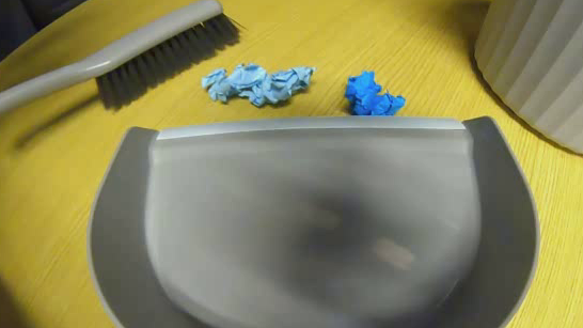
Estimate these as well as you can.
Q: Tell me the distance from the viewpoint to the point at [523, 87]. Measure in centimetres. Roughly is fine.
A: 22 cm
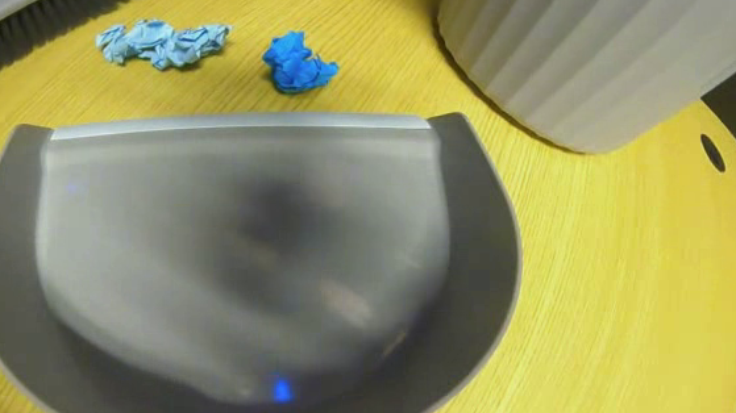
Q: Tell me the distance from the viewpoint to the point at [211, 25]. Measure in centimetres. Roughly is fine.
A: 23 cm
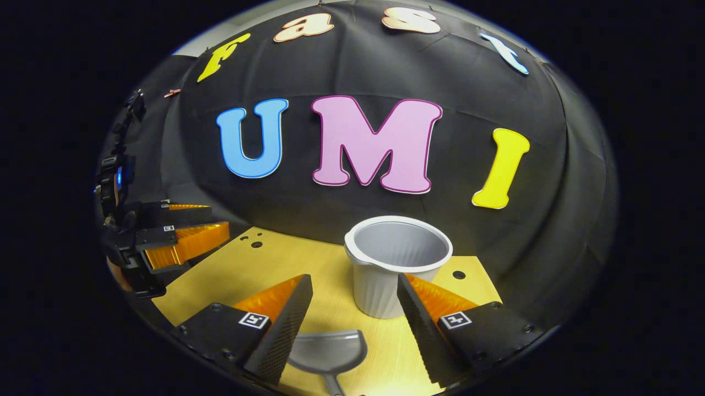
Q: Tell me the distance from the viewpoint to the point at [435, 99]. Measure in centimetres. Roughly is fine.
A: 32 cm
